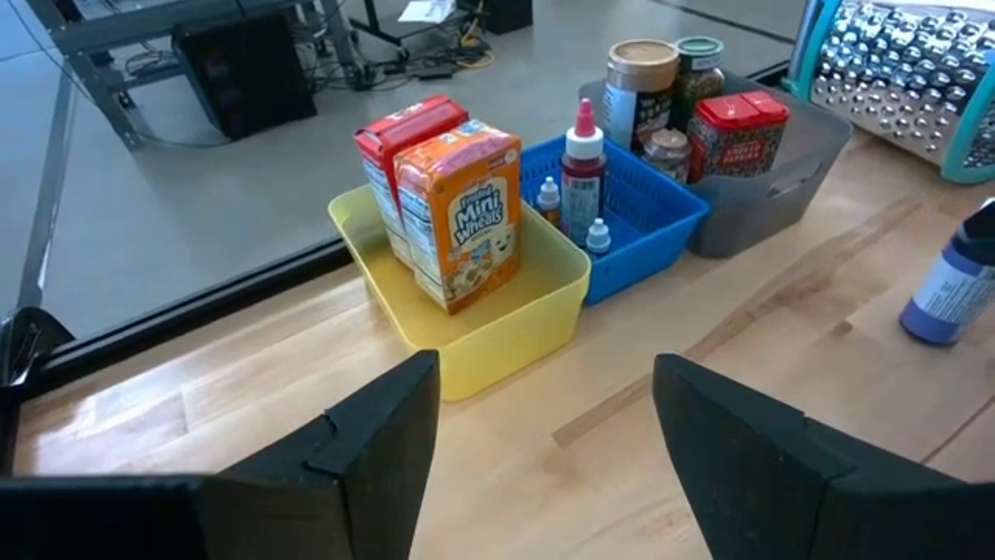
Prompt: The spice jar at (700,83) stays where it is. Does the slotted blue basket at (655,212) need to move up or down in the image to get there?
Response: up

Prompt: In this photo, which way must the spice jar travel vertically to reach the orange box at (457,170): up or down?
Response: down

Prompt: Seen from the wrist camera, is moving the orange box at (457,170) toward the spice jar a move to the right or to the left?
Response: right

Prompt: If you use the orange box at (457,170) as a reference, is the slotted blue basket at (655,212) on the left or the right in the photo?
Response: right

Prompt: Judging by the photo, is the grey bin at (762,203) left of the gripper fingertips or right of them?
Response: right

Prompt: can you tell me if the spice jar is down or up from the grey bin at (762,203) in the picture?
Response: up

